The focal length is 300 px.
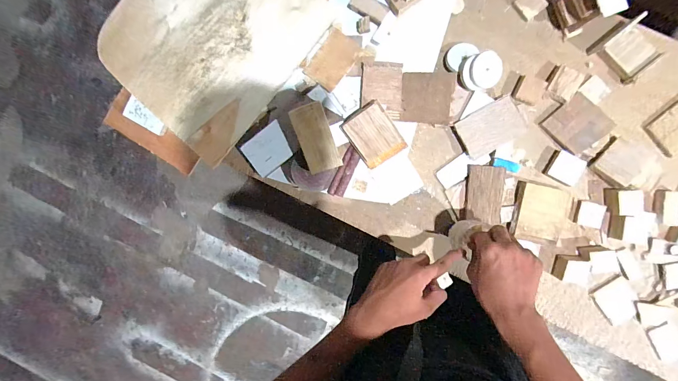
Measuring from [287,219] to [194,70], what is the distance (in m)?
0.917

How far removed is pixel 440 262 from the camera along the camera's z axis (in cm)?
44.9

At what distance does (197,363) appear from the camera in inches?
56.33

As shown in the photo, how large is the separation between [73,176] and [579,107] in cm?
188.6

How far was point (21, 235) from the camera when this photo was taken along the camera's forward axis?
1.450m

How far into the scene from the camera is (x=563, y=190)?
0.525m

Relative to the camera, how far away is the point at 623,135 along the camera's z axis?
508mm

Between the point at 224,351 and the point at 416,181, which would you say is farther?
the point at 224,351

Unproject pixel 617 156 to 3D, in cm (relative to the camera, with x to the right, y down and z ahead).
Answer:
(46.9, -5.8, 50.6)

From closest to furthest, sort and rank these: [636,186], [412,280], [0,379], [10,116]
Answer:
1. [412,280]
2. [636,186]
3. [10,116]
4. [0,379]

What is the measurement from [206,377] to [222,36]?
150.9cm

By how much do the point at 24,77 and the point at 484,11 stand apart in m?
1.815

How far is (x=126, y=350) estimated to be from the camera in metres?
1.484

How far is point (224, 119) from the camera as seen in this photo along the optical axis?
522mm

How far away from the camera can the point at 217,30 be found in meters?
0.511

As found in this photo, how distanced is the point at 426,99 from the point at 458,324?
1.179 ft

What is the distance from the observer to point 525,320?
0.371 meters

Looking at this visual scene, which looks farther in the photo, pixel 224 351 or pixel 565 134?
pixel 224 351

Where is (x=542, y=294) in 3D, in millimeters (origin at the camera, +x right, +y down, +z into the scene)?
(374, 192, 554)

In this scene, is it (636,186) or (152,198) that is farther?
(152,198)

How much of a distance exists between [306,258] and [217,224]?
0.441m

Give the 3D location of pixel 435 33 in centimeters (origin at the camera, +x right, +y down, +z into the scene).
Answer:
(16.7, -27.2, 52.0)

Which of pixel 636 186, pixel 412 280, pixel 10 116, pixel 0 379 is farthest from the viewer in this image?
pixel 0 379
